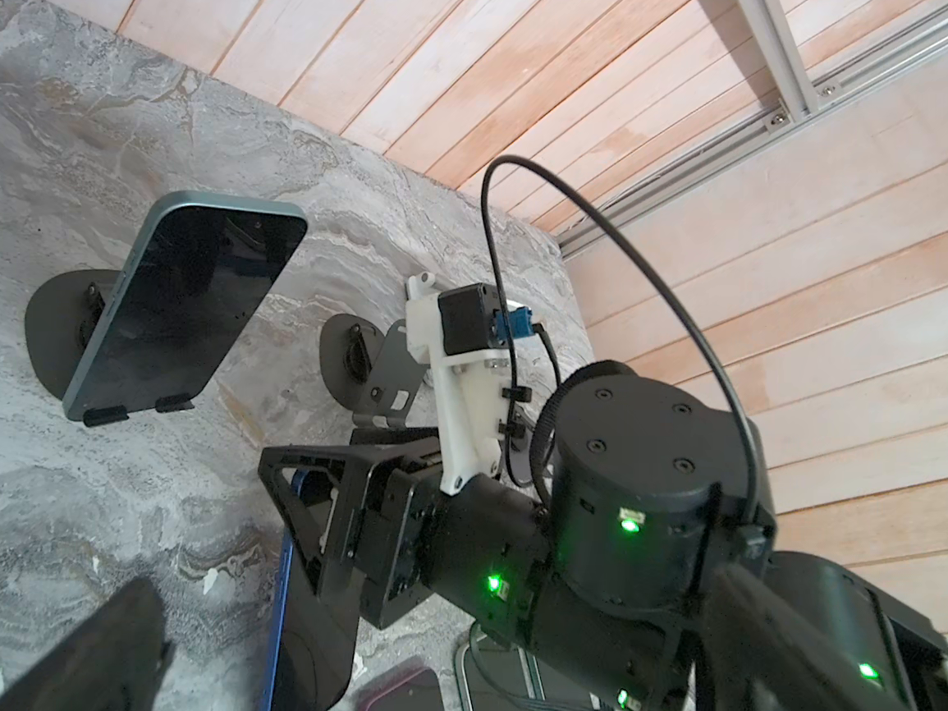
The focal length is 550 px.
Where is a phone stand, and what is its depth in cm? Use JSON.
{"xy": [63, 310], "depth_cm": 31.8}
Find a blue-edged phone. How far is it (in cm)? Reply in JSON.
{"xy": [304, 673], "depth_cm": 30.7}
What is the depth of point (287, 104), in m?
0.554
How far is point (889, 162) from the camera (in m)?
0.691
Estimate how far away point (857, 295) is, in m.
0.696
